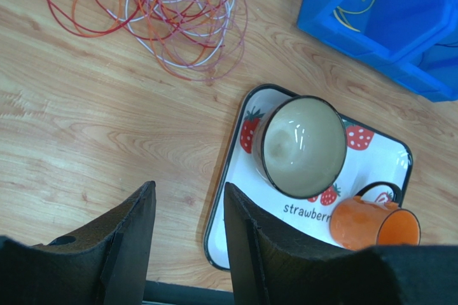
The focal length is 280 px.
Input: How far does the orange mug sit from the gripper fingertips, in cm? Round it.
Output: About 35 cm
